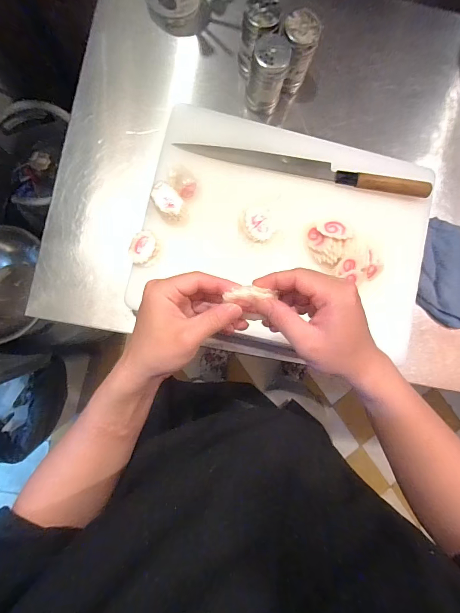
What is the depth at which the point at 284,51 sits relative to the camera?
0.431 meters

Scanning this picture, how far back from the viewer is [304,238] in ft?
1.497

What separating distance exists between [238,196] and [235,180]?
0.022 meters

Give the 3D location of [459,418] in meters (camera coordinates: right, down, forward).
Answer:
(0.903, 0.442, 1.296)

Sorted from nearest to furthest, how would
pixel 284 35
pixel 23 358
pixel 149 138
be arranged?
pixel 284 35 < pixel 149 138 < pixel 23 358

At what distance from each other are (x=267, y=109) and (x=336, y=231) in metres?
0.240

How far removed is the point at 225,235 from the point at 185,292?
18.2 cm

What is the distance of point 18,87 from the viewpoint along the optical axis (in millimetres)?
902

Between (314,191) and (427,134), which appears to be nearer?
(314,191)

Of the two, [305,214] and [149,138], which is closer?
[305,214]

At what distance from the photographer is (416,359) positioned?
0.505 meters

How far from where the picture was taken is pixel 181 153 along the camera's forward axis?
45.0 cm

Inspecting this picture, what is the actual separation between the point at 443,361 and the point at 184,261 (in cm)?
42.4

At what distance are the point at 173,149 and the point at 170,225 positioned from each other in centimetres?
10.8

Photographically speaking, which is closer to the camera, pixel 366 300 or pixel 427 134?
pixel 366 300

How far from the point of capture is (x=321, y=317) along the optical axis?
276 millimetres

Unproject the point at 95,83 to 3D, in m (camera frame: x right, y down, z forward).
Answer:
(-0.201, -0.334, 0.493)

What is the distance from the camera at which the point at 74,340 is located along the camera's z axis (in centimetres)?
89.6

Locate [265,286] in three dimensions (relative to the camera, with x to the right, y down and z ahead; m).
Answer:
(0.032, -0.018, 0.297)

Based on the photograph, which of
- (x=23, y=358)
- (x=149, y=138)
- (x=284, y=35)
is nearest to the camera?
(x=284, y=35)

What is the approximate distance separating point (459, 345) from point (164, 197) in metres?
0.492

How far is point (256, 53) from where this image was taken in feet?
1.409

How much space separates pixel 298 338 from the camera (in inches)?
10.84
